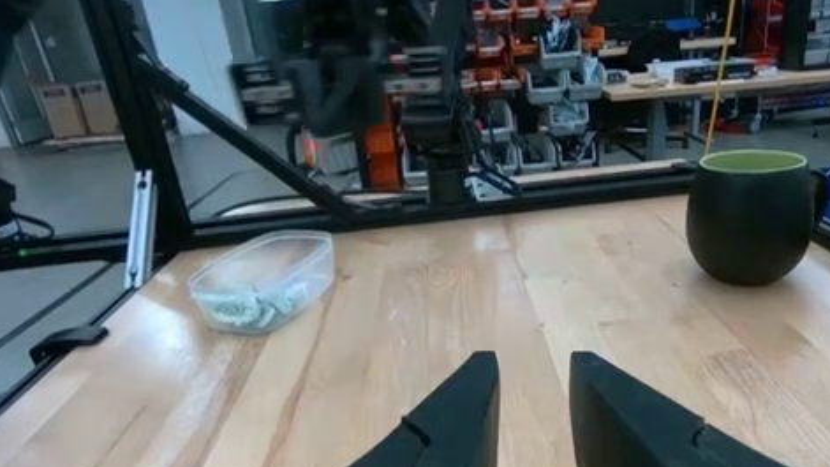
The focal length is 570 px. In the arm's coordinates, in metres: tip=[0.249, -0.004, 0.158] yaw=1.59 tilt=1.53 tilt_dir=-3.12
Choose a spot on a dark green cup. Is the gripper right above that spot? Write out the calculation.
Dark green cup: pixel (755, 215)
Going straight down, the gripper lands: below the picture
Error right in the picture ≈ 0.206 m
Error up in the picture ≈ 0.351 m
Picture right, in the arm's axes = (cos(yaw), sin(yaw)) = (cos(1.59), sin(1.59)) = (-0.019, 1.000)
Picture up, in the arm's axes = (-sin(yaw), cos(yaw)) = (-1.000, -0.019)
Move = error right × picture right + error up × picture up = 0.206 × (-0.019, 1.000) + 0.351 × (-1.000, -0.019) = (-0.355, 0.199) m
Target = tip + move = (0.249, -0.004) + (-0.355, 0.199) = (-0.106, 0.195) m
Length of the move = √((-0.355)² + 0.199²) = 0.407 m
Lined up (within 0.02 m)? 0.407 ≥ 0.02, so no
